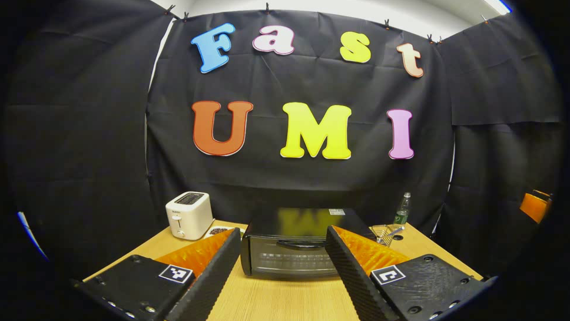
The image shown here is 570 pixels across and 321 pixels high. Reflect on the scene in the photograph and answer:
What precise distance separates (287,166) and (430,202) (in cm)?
88.1

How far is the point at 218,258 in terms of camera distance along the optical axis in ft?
0.311

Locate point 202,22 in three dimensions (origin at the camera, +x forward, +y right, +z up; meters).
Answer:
(0.684, -0.465, 0.848)

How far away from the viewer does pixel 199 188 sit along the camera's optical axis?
2.588 feet

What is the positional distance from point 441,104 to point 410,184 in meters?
0.583

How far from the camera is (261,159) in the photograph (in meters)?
0.797

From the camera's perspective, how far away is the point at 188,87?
2.429 ft

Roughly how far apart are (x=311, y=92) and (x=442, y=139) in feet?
2.699

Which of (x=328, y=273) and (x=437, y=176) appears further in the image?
(x=437, y=176)

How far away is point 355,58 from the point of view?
774mm

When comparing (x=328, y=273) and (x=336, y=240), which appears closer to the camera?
(x=336, y=240)

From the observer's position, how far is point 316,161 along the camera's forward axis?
2.651 ft

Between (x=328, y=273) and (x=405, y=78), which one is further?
(x=405, y=78)

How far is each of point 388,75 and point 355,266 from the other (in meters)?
1.015

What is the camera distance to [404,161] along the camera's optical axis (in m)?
0.803

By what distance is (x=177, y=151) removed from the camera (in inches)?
30.04

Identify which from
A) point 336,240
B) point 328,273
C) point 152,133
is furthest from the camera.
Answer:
point 152,133

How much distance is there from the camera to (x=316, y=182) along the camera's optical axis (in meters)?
0.806

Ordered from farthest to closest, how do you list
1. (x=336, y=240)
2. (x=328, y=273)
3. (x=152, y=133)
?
(x=152, y=133), (x=328, y=273), (x=336, y=240)

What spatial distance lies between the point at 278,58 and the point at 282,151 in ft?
1.599

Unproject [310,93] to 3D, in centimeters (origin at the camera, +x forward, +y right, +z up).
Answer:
(78.0, 11.1, 33.7)

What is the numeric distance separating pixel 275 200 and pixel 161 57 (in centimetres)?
100.6

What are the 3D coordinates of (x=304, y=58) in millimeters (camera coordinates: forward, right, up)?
(757, 88, 538)
